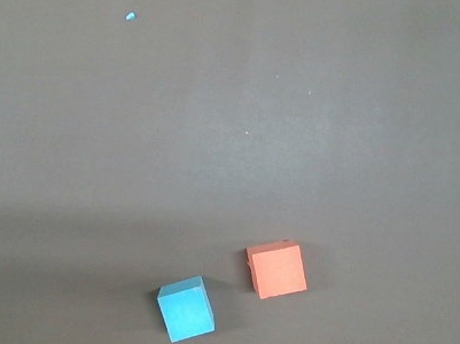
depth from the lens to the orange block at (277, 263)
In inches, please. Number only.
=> 22.1
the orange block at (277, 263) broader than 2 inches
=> yes
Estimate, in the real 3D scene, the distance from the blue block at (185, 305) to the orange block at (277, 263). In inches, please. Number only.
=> 5.1
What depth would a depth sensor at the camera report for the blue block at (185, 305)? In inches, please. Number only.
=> 22.3
